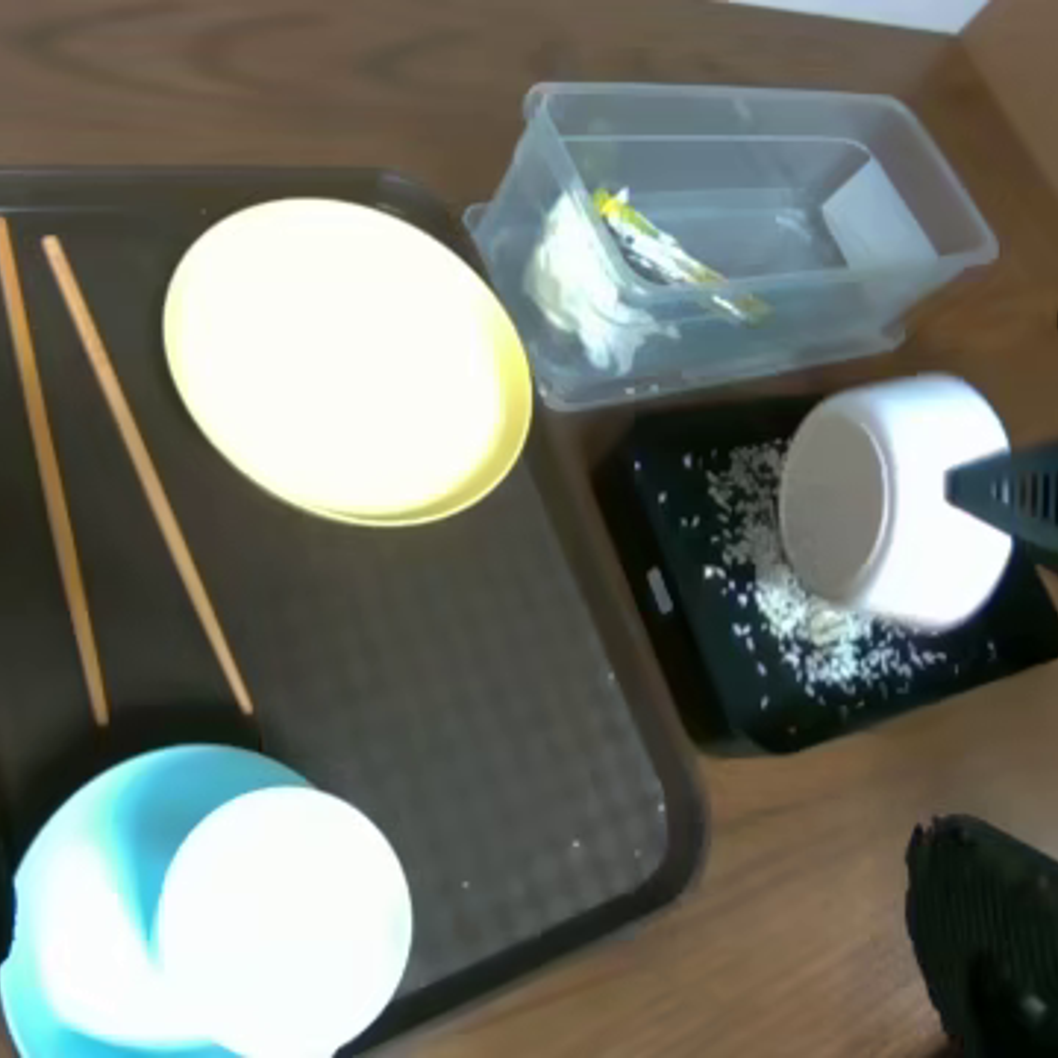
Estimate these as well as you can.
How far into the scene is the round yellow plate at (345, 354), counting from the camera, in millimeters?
Maybe 479 mm.
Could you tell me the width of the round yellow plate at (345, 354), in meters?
roughly 0.184 m
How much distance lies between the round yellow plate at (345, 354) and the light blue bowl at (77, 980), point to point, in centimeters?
Roughly 29.7 cm.
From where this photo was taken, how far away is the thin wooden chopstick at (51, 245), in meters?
Close to 0.440 m.
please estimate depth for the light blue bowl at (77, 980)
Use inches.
The depth is 12.8 in.
